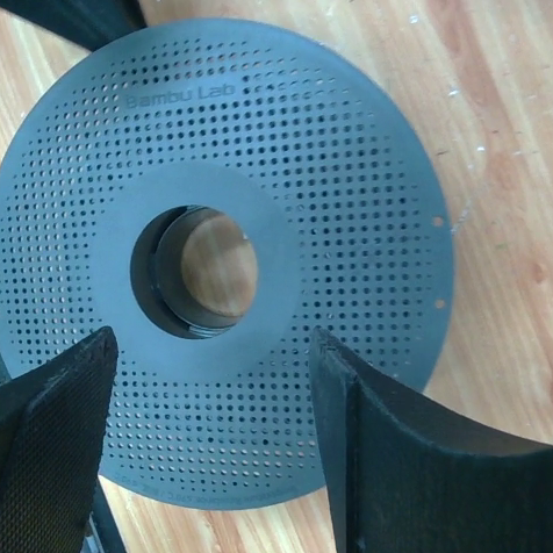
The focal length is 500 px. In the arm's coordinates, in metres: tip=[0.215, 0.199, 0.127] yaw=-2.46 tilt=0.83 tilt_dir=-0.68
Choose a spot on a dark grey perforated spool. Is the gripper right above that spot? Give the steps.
Dark grey perforated spool: at (215, 115)
Spot straight below the gripper: (248, 318)
Error right in the image ≈ -0.014 m
Error up in the image ≈ 0.080 m
Image right, in the arm's axes = (cos(yaw), sin(yaw)) = (cos(-2.46), sin(-2.46)) = (-0.777, -0.630)
Image up, in the arm's axes = (-sin(yaw), cos(yaw)) = (0.630, -0.777)
Move = error right × image right + error up × image up = -0.014 × (-0.777, -0.630) + 0.080 × (0.630, -0.777) = (0.061, -0.053) m
New position = tip + move = (0.215, 0.199) + (0.061, -0.053) = (0.276, 0.146) m
Length of the move = √(0.061² + (-0.053)²) = 0.081 m
Lined up (within 0.02 m)? 0.081 ≥ 0.02, so no
